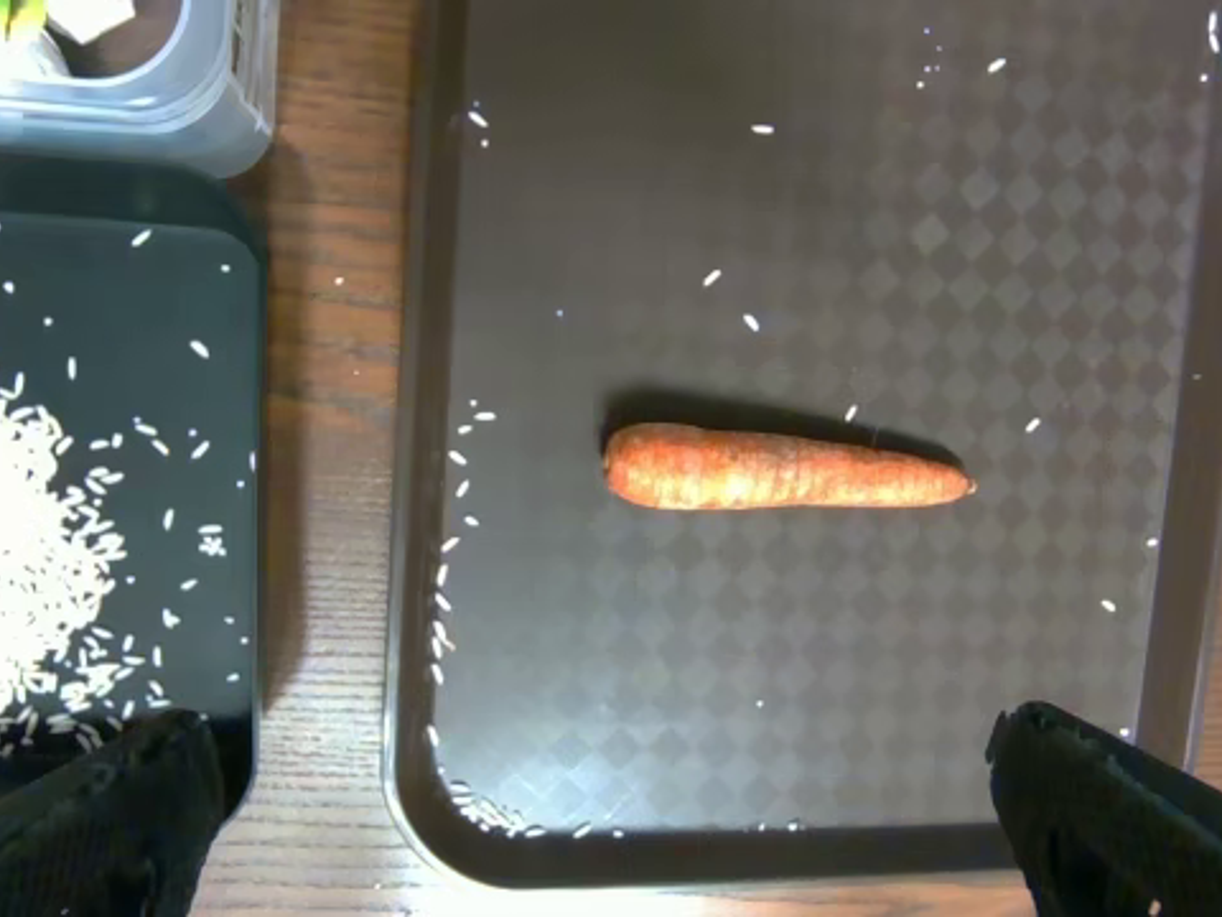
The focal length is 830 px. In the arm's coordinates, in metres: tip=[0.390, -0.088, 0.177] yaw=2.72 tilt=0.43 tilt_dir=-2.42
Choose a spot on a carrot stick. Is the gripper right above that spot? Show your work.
Carrot stick: at (681, 467)
Spot straight below the gripper: (494, 526)
Error right in the picture ~ 0.056 m
Error up in the picture ~ 0.021 m
Picture right, in the arm's axes = (cos(yaw), sin(yaw)) = (cos(2.72), sin(2.72)) = (-0.912, 0.409)
Picture up, in the arm's axes = (-sin(yaw), cos(yaw)) = (-0.409, -0.912)
Move = error right * picture right + error up * picture up = 0.056 * (-0.912, 0.409) + 0.021 * (-0.409, -0.912) = (-0.060, 0.004) m
Goal = tip + move = (0.390, -0.088) + (-0.060, 0.004) = (0.330, -0.084) m
Length of the move = sqrt((-0.060)**2 + 0.004**2) = 0.060 m
Lined up (within 0.02 m)? 0.060 >= 0.02, so no
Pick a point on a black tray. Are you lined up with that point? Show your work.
Black tray: at (828, 217)
Spot straight below the gripper: (494, 526)
Error right in the picture ~ 0.112 m
Error up in the picture ~ 0.104 m
Picture right, in the arm's axes = (cos(yaw), sin(yaw)) = (cos(2.72), sin(2.72)) = (-0.912, 0.409)
Picture up, in the arm's axes = (-sin(yaw), cos(yaw)) = (-0.409, -0.912)
Move = error right * picture right + error up * picture up = 0.112 * (-0.912, 0.409) + 0.104 * (-0.409, -0.912) = (-0.145, -0.049) m
Goal = tip + move = (0.390, -0.088) + (-0.145, -0.049) = (0.245, -0.137) m
Length of the move = sqrt((-0.145)**2 + (-0.049)**2) = 0.153 m
Lined up (within 0.02 m)? 0.153 >= 0.02, so no
